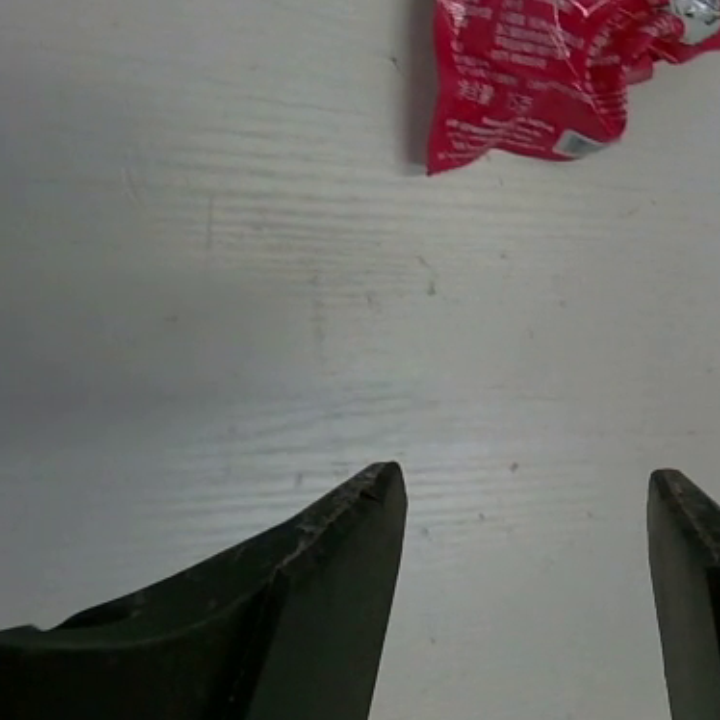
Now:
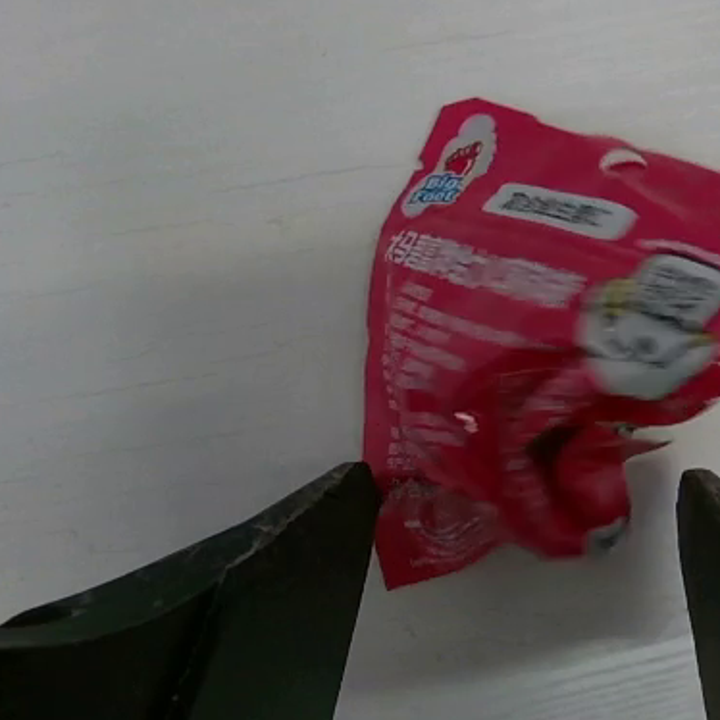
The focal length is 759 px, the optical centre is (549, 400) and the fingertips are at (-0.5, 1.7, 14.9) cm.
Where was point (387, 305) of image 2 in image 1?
out of view
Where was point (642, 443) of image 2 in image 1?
[652, 69]
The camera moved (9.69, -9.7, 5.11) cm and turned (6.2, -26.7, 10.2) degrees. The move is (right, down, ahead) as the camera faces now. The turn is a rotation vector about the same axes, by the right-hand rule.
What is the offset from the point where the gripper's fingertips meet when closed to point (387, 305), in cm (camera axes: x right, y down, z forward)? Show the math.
In image 1: out of view, so can't triangulate
Estimated depth ≈ 13.0 cm
Right of the camera = (x − centre x) × depth / focal length = (387 − 549) × 13.0 / 759 = -2.8 cm
Down from the camera = (y − centre y) × depth / focal length = (305 − 400) × 13.0 / 759 = -1.6 cm
From the fingertips = (right, down, depth) − fingertips = (-2.8, -1.6, 13.0) − (-0.5, 1.7, 14.9) = (-2.3, -3.3, -1.9) cm
Between the fingers? no
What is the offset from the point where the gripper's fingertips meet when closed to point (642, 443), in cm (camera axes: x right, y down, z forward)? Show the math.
In image 1: (652, 69)
Lens distortion: small
Without the rotation = (652, 69) rotated by (-6.2, 26.7, -10.2) degrees = (984, 68)
Disparity in y = 68 − 443 = -375 px
Pixels from centre = 68 − 400 = -332 px
Depth = (focal length × move down − pixels from centre × move ahead) / disparity = (759 × (-9.7) − (-332) × 5.11) / (-375) = (-7362.3 − (-1696.52)) / (-375) = -5665.78 / (-375) = 15.1 cm
Right of the camera = (x − centre x) × depth / focal length = (642 − 549) × 15.1 / 759 = 1.9 cm
Down from the camera = (y − centre y) × depth / focal length = (443 − 400) × 15.1 / 759 = 0.9 cm
From the fingertips = (right, down, depth) − fingertips = (1.9, 0.9, 15.1) − (-0.5, 1.7, 14.9) = (2.4, -0.8, 0.2) cm
Between the fingers? maybe
